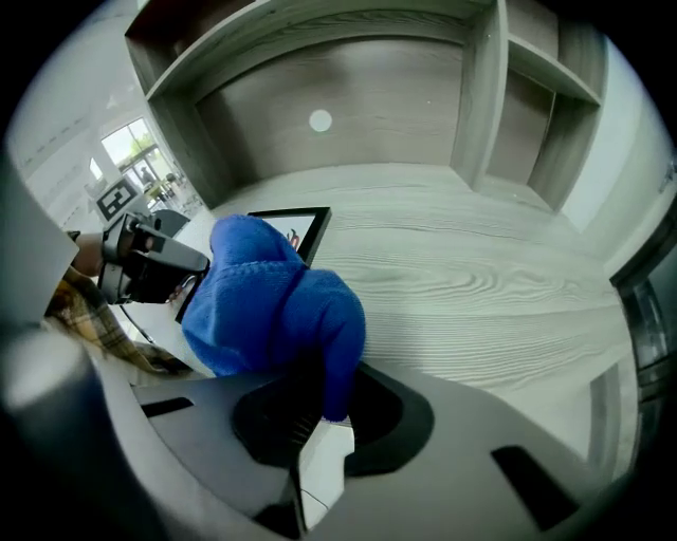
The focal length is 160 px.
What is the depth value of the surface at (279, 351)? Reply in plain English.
8.3 cm from the camera.

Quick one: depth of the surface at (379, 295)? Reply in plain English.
The surface at (379, 295) sits about 14.1 cm away.

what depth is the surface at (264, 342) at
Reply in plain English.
About 7.7 cm from the camera.

